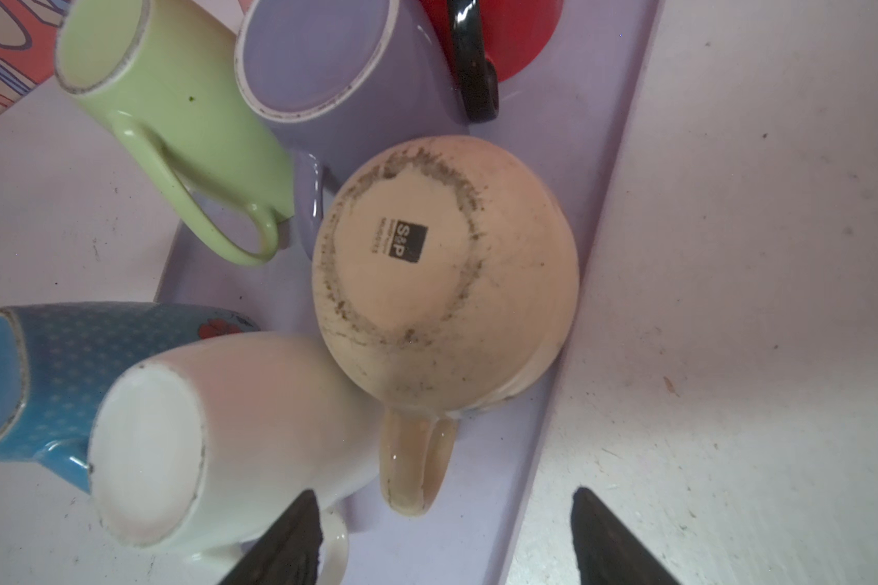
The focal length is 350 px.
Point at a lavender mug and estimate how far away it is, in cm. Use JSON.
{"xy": [343, 76], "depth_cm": 12.4}
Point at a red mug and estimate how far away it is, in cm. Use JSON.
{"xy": [495, 35], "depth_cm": 17.1}
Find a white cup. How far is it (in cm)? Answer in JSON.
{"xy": [236, 422], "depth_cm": 10.7}
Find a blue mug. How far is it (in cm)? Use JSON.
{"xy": [46, 357], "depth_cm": 13.2}
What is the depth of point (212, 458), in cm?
10.0
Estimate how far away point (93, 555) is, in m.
0.25
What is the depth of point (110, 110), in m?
0.14
